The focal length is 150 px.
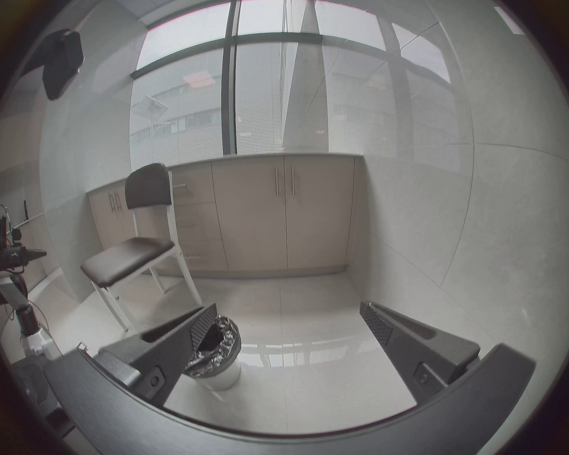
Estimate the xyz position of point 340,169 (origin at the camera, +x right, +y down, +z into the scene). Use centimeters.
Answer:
(29.2, -30.5, 75.7)

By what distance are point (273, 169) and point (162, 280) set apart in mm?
1157

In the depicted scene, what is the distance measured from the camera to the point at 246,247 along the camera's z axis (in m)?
0.89

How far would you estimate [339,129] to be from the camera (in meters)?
0.95

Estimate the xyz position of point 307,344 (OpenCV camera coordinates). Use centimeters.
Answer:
(10.2, 52.1, 57.6)

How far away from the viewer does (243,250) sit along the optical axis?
0.89 m

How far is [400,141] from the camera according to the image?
44.6 centimetres

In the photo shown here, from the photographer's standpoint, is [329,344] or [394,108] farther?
[329,344]

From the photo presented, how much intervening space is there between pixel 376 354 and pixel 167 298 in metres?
1.21

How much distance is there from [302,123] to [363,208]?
875mm

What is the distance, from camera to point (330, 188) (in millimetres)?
790

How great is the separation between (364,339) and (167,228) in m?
1.24

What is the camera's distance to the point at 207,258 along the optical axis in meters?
0.90

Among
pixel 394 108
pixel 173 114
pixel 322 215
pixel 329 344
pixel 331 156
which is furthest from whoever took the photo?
pixel 173 114

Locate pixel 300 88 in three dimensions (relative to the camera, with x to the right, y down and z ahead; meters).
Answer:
(0.127, -1.164, 1.015)

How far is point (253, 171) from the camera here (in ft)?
2.44

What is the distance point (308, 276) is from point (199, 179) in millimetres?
923

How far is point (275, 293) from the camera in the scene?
90.2 cm

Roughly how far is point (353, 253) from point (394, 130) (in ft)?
2.32

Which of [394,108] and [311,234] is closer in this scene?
[394,108]

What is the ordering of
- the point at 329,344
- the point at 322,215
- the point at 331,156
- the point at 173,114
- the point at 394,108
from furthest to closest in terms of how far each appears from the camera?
the point at 173,114, the point at 322,215, the point at 331,156, the point at 329,344, the point at 394,108

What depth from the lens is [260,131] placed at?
3.641 feet

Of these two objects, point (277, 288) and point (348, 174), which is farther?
point (277, 288)
